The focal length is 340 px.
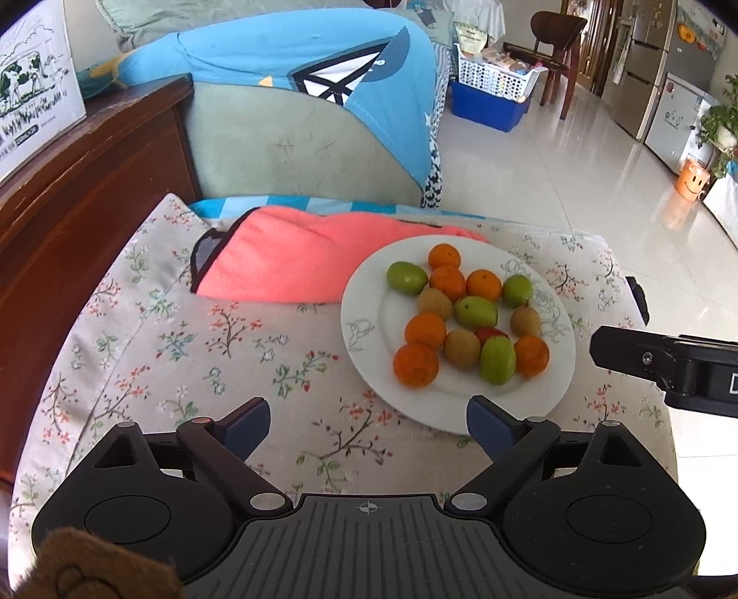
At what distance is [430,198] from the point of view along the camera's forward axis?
54.8 cm

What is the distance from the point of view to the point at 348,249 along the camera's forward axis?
0.318m

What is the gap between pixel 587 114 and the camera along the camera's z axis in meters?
2.138

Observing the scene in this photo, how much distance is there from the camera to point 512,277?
0.955ft

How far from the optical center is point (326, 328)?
0.942 feet

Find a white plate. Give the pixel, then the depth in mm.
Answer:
(365, 323), 271 mm

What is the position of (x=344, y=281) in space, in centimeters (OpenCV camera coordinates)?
(-2.2, -3.3, 30.0)

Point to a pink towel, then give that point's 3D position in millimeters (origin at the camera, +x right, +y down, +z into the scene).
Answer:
(295, 263), at (-66, -49, 300)

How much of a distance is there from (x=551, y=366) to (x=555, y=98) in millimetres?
2602

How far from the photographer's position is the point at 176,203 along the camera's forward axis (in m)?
0.352

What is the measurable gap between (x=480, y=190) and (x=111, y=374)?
1.133m

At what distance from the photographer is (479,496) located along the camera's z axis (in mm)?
61

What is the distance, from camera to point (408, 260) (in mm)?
318

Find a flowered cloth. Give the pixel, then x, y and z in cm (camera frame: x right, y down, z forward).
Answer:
(185, 346), at (-16.0, 2.4, 26.7)

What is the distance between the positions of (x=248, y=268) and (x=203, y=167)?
0.241 metres

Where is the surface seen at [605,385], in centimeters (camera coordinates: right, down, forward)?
(21.4, 6.1, 25.5)

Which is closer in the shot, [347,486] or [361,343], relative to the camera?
[347,486]

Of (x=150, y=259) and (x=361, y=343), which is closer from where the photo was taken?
(x=361, y=343)

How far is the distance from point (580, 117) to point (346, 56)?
2.736 meters
